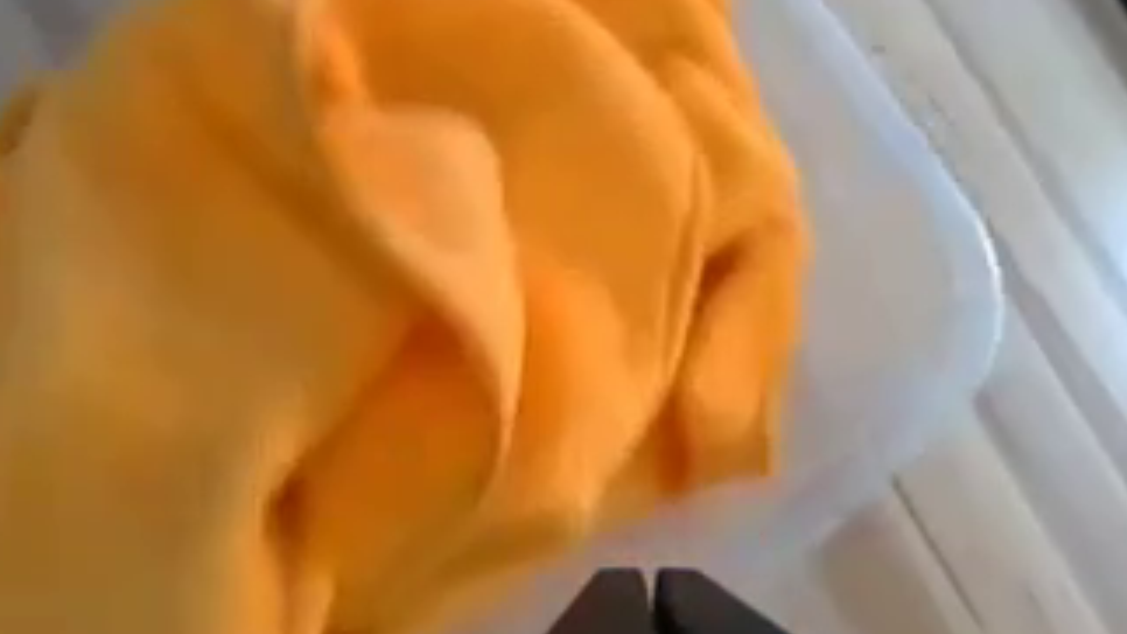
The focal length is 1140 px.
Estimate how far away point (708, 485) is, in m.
0.224
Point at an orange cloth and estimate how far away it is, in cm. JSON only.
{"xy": [110, 408], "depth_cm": 18.6}
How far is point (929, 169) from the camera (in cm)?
24.8
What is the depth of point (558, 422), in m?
0.209
